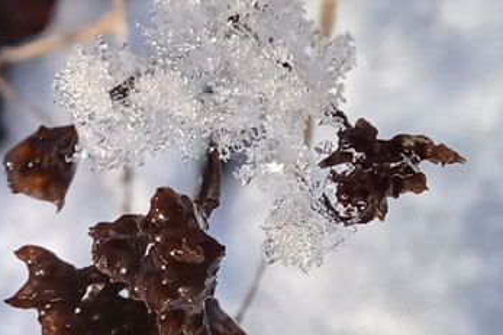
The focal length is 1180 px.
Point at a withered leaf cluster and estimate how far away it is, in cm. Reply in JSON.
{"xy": [141, 302], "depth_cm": 15.0}
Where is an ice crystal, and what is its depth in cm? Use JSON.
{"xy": [229, 54], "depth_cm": 14.1}
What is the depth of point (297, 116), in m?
0.142
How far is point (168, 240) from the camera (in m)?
0.132
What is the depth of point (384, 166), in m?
0.137
